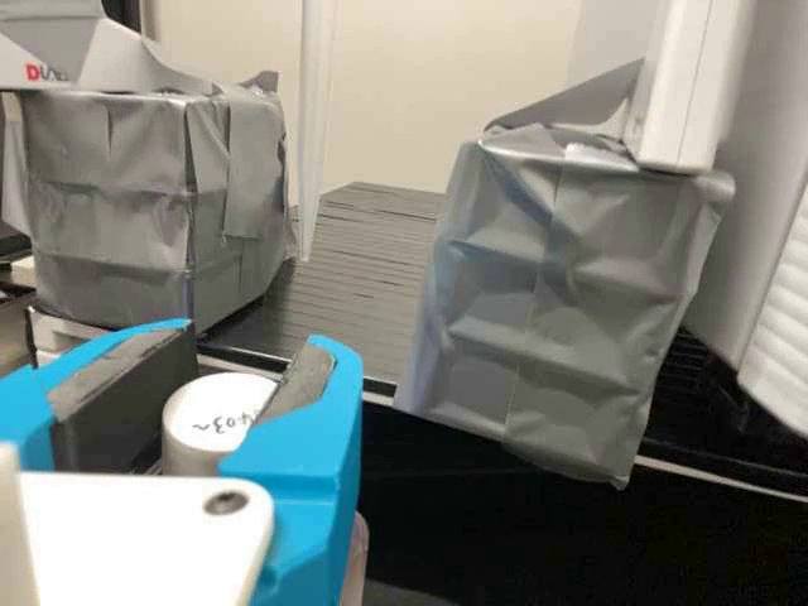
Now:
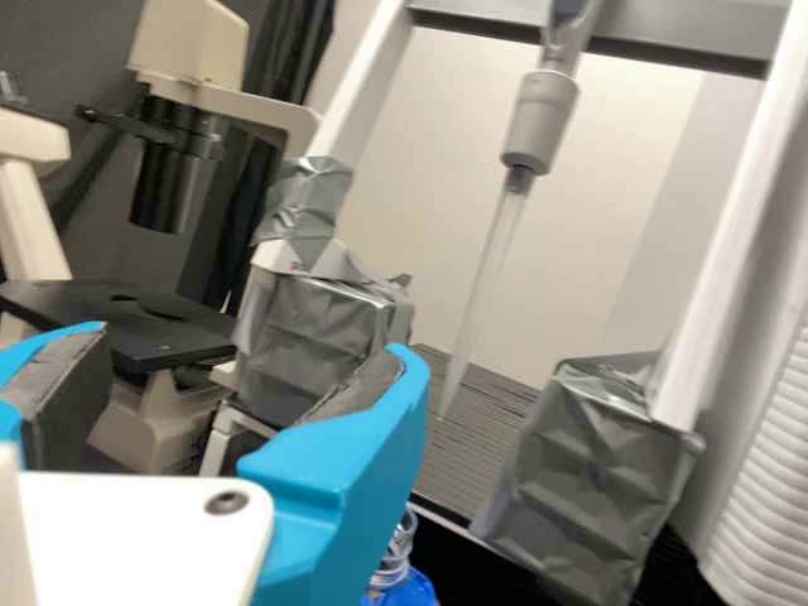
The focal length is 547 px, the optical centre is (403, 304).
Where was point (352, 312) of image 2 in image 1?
[146, 125]
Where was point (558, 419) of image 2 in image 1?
[486, 210]
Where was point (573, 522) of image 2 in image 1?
[537, 359]
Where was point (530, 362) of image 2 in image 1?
hidden
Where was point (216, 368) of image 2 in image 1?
[16, 265]
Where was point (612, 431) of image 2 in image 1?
[576, 204]
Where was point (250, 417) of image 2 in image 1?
[70, 321]
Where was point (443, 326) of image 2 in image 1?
[386, 163]
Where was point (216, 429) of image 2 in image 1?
[41, 349]
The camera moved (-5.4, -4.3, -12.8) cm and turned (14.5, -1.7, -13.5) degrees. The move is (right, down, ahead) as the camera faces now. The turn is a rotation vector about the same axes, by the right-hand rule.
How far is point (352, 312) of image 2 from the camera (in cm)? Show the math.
In image 1: (146, 125)
Lens distortion: small
With the camera's turn undone = (146, 125) rotated by (-14.5, 1.7, 13.5) degrees = (210, 221)
Parallax in x = 210 - 352 = -142 px
Pixels from centre = 210 - 403 = -193 px
Depth = (focal length * move right - pixels from centre * move ahead) / parallax = (547 * (-5.4) - (-193) * (-12.8)) / (-142) = (-2953.8 - 2470.4) / (-142) = -5424.2 / (-142) = 38.2 cm
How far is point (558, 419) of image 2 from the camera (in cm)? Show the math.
In image 1: (486, 210)
Lens distortion: small
With the camera's turn undone = (486, 210) rotated by (-14.5, 1.7, 13.5) degrees = (505, 372)
Parallax in x = 505 - 558 = -53 px
Pixels from centre = 505 - 403 = 102 px
Depth = (focal length * move right - pixels from centre * move ahead) / parallax = (547 * (-5.4) - 102 * (-12.8)) / (-53) = (-2953.8 - (-1305.6)) / (-53) = -1648.2 / (-53) = 31.1 cm
